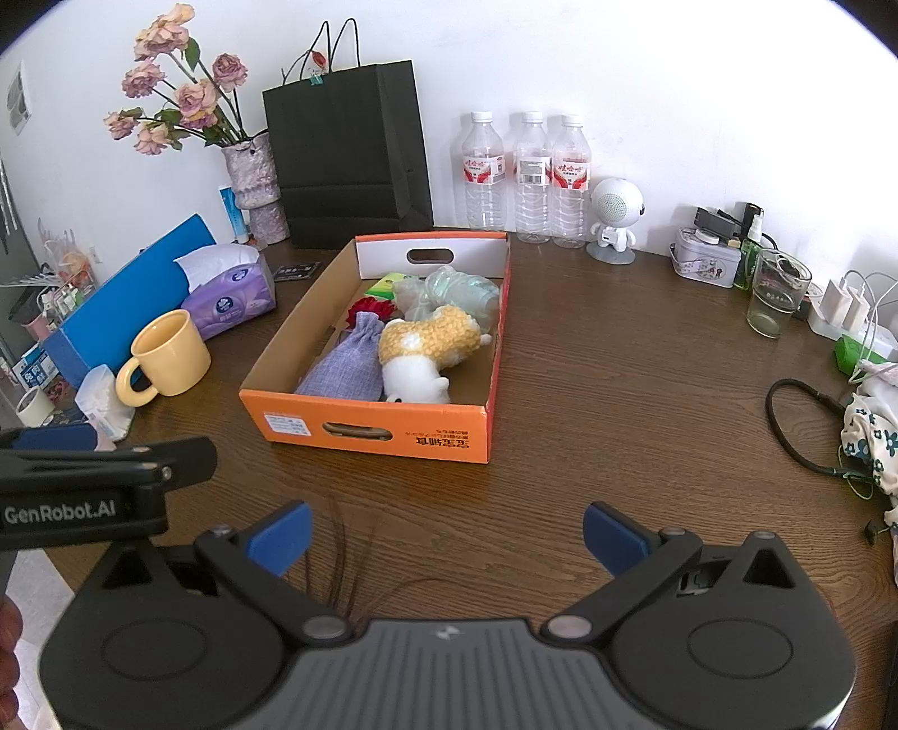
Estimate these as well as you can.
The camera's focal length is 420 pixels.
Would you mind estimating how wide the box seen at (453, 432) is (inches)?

9.4 inches

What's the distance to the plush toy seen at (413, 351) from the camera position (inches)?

15.1 inches

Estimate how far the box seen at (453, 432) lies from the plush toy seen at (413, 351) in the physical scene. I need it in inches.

3.9 inches

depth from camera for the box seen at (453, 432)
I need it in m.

0.325 meters

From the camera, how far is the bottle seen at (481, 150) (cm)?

55.9 centimeters

